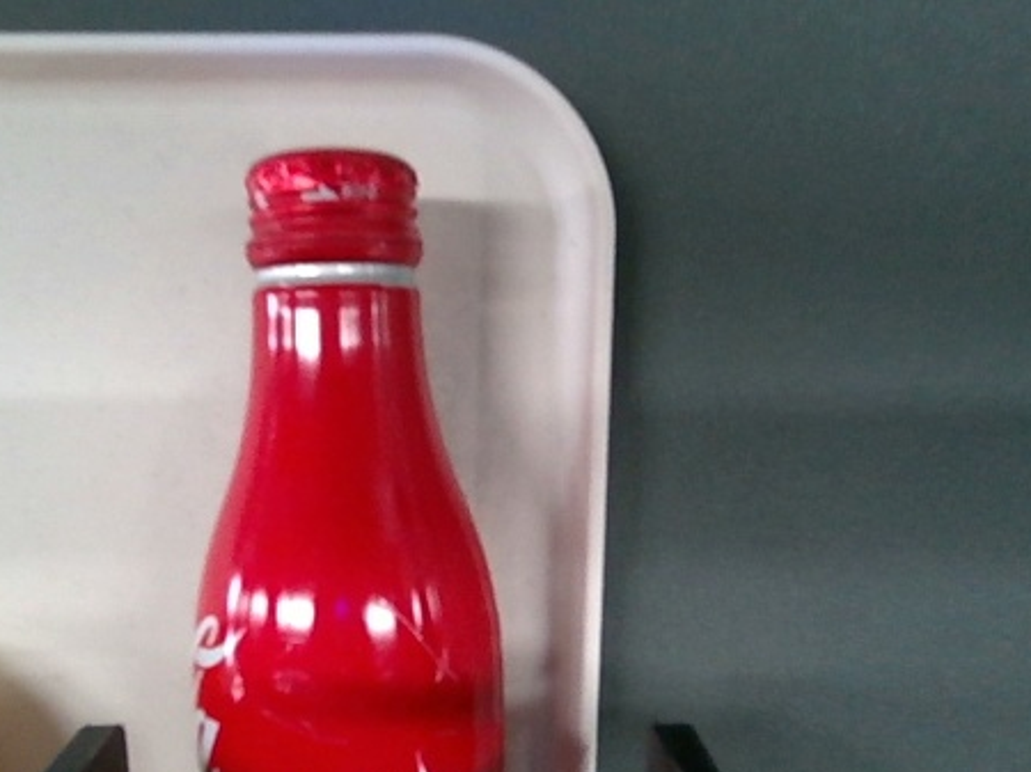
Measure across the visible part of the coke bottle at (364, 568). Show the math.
Real span ≈ 4.5 cm
Opposite edges: (207, 568), (486, 568)
Span in the image = 486 - 207 = 279 px
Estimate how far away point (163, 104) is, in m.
0.171
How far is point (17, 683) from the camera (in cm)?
18.3
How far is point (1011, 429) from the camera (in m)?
0.174
